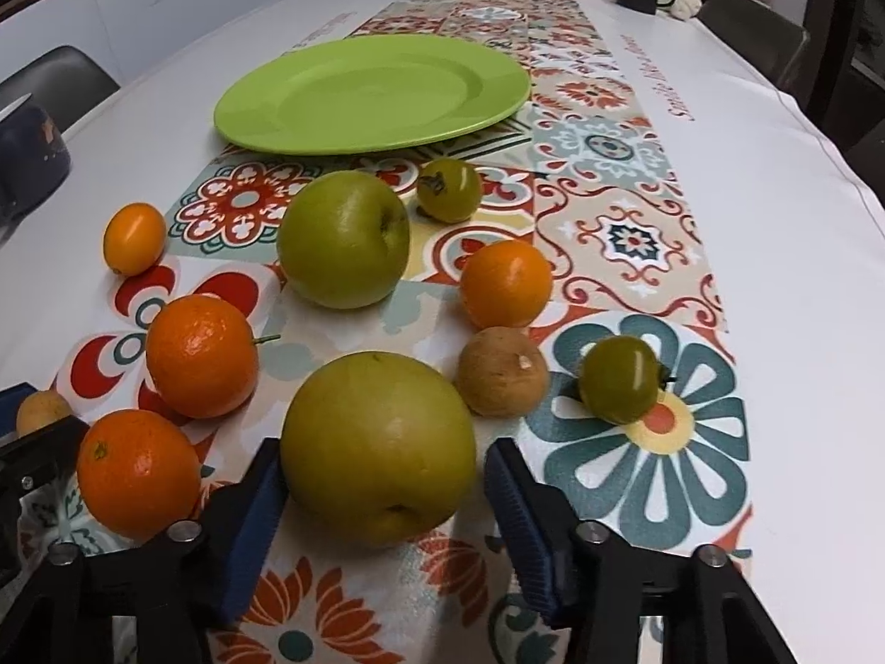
The physical width of the kiwi near [500, 374] comes out to three centimetres.
The estimated width of the green apple near [343, 233] is five centimetres.
